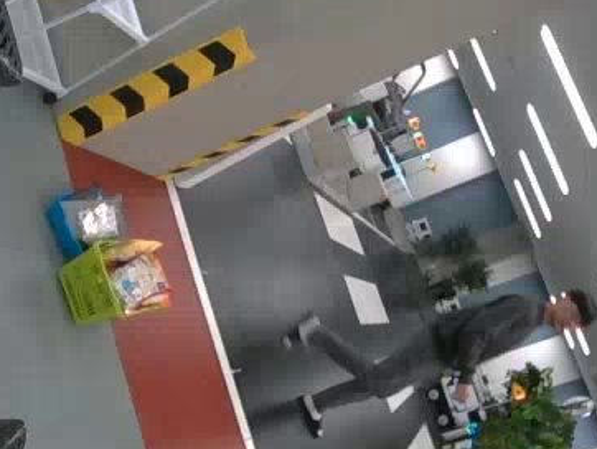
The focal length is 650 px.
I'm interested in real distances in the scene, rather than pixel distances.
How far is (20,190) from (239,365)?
1.551m

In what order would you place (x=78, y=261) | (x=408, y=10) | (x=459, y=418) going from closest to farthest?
(x=78, y=261) < (x=408, y=10) < (x=459, y=418)

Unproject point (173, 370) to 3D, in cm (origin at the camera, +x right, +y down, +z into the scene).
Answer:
(-50.3, 59.2, 259.0)

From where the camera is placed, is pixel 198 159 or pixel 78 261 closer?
pixel 78 261

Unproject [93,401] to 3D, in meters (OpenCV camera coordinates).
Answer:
(-0.649, 0.563, 2.013)

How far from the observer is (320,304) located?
17.494 feet

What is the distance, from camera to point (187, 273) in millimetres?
3085

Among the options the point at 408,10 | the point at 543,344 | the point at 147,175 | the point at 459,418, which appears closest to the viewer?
the point at 408,10

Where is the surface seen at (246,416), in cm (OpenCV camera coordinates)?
(-25.0, 92.4, 307.4)

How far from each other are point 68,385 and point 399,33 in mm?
1763

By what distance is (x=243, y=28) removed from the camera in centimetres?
229.4

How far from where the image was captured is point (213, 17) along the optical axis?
2.325m

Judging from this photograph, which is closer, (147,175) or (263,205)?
(147,175)

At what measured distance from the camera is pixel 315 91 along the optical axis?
279.9 cm

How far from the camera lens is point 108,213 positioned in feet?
7.388

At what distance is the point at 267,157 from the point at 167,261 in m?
2.766

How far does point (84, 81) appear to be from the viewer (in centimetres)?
240.2

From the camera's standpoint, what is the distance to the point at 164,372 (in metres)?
2.511

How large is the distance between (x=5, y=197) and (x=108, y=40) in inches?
30.47

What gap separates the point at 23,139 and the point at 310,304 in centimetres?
315.2

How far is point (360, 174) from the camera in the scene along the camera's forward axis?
28.767 feet

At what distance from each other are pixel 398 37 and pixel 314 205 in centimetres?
404.8

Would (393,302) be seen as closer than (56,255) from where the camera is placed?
No
